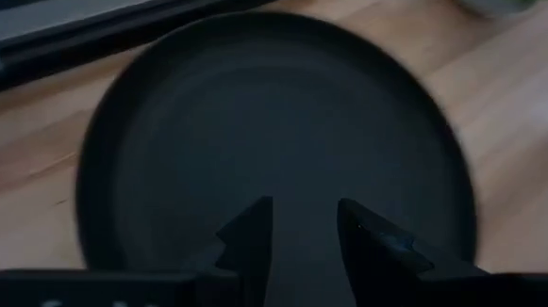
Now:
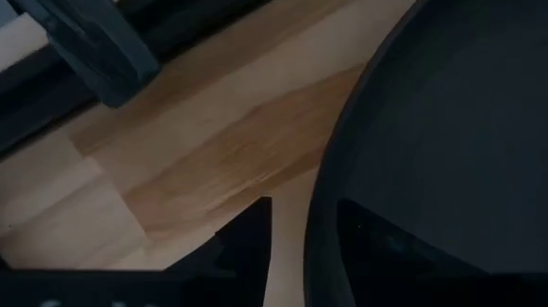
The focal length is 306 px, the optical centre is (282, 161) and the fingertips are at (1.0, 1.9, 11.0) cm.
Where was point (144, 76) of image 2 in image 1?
out of view
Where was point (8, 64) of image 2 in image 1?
out of view
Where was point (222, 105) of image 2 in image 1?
[54, 110]
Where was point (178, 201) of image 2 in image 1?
[5, 168]
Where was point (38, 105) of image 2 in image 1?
out of view
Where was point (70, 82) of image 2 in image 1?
out of view
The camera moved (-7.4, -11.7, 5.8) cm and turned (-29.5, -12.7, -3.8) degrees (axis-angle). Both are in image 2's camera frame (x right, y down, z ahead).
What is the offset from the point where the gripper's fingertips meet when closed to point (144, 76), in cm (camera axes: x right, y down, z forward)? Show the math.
In image 1: out of view, so can't triangulate
Estimated depth ≈ 9.4 cm
Right of the camera = (x − centre x) × depth / focal length = (144 − 282) × 9.4 / 306 = -4.2 cm
Down from the camera = (y − centre y) × depth / focal length = (76 − 161) × 9.4 / 306 = -2.6 cm
From the fingertips = (right, down, depth) − fingertips = (-4.2, -2.6, 9.4) − (1.0, 1.9, 11.0) = (-5.2, -4.5, -1.6) cm
Would the fingertips close on that exact spot? no
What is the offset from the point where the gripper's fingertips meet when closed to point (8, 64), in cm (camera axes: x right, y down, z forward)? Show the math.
In image 1: out of view, so can't triangulate
Estimated depth ≈ 10.4 cm
Right of the camera = (x − centre x) × depth / focal length = (8 − 282) × 10.4 / 306 = -9.3 cm
Down from the camera = (y − centre y) × depth / focal length = (64 − 161) × 10.4 / 306 = -3.3 cm
From the fingertips = (right, down, depth) − fingertips = (-9.3, -3.3, 10.4) − (1.0, 1.9, 11.0) = (-10.3, -5.2, -0.6) cm
Would the fingertips close on that exact spot? no
